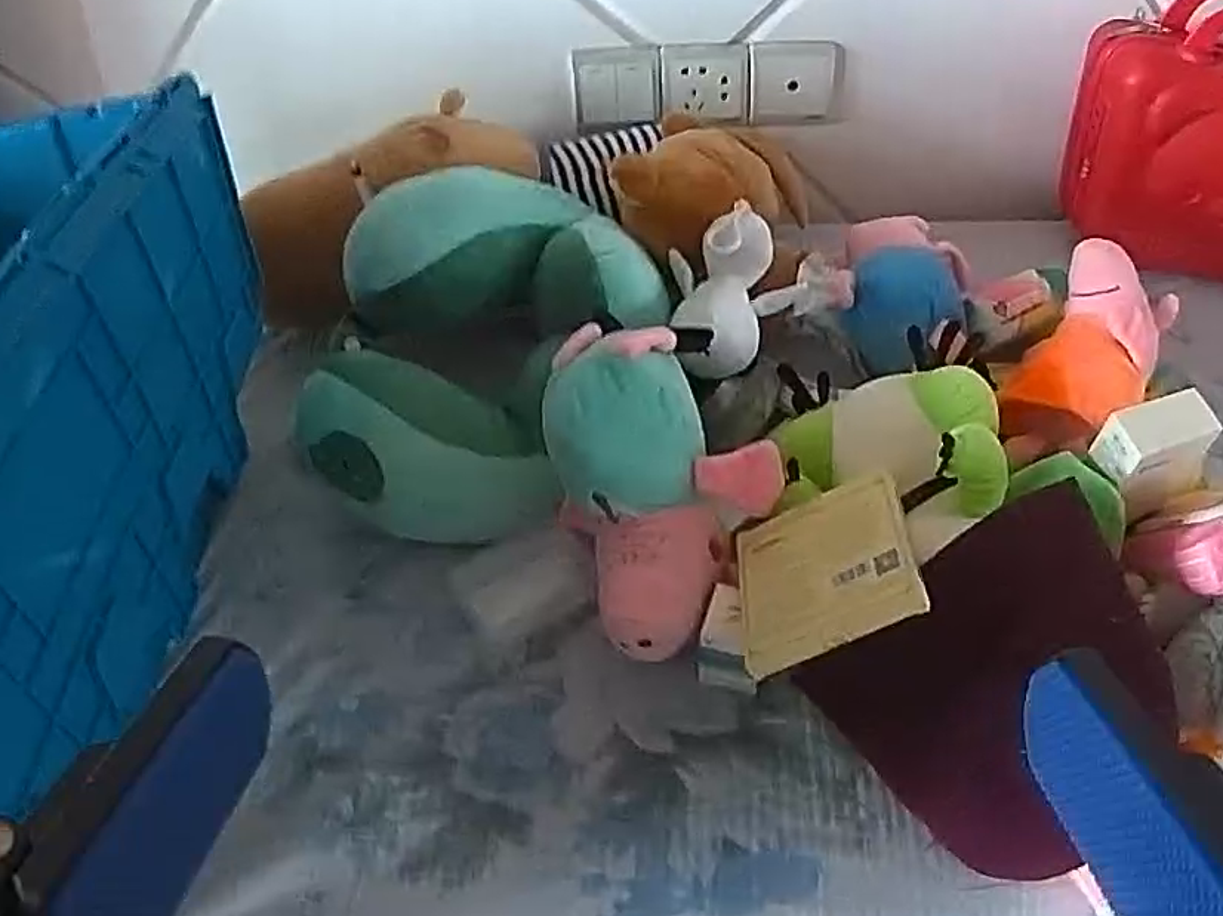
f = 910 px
Would a small pan to the left move the teal plush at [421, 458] closer to the edge of the picture? Answer: no
Suppose a robot drags the white box at [1154, 444] a little to the left. Relative to the image, is that toward the centre or away from the centre? Answer: toward the centre
Which way does the teal plush travel if it's shoved outward, away from the photo's middle, left or right? Answer: left
